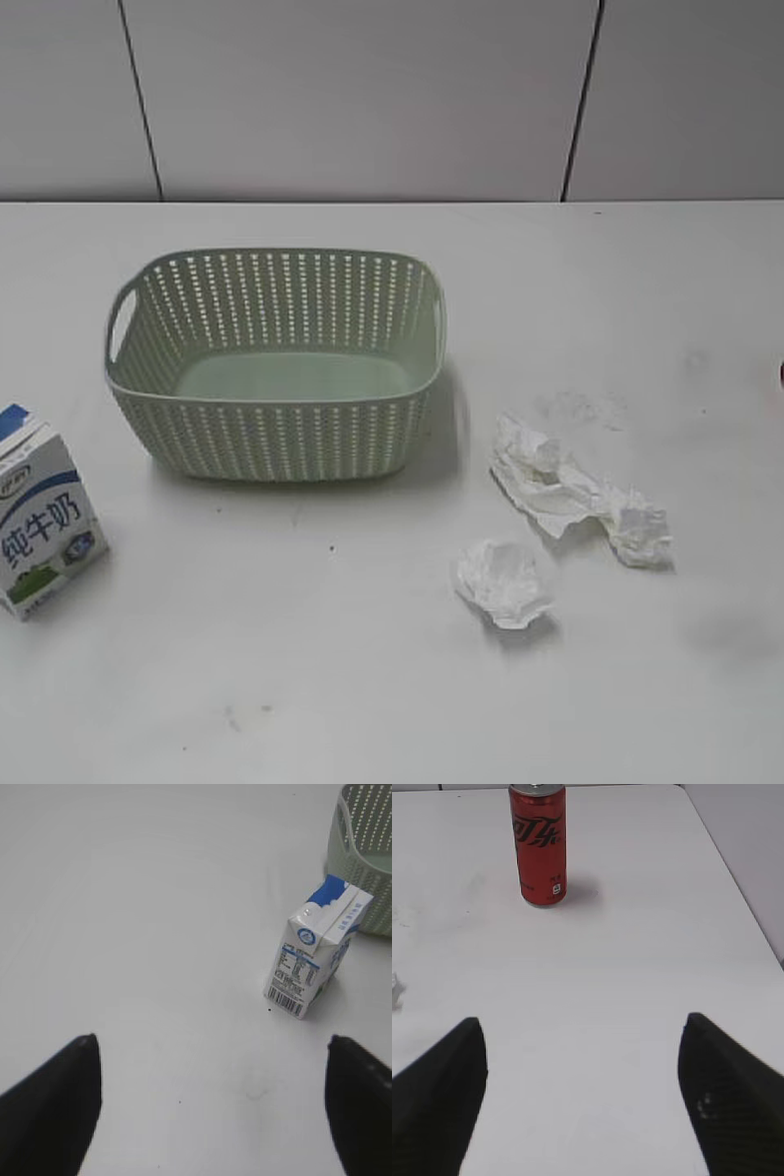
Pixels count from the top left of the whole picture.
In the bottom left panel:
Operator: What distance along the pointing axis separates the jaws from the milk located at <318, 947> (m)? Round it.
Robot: 0.18
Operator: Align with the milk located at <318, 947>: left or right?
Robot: right
